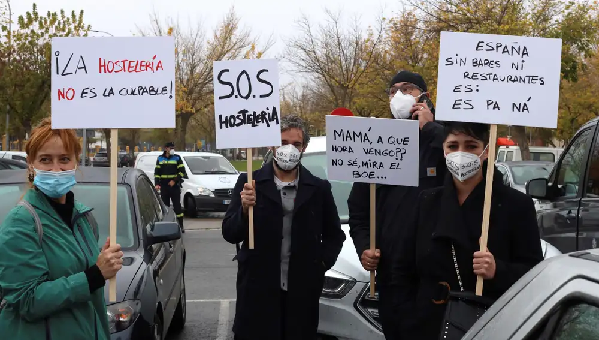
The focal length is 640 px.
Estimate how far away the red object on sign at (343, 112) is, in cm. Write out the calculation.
Edge pixels: (330, 113), (353, 114)
Real size ≈ 22.0 cm
Size in pixels = √((353 − 330)² + (114 − 113)²) = 23 px
Depth = focal length × real size ÷ size in pixels = 640 × 22.0 ÷ 23 = 612.2 cm
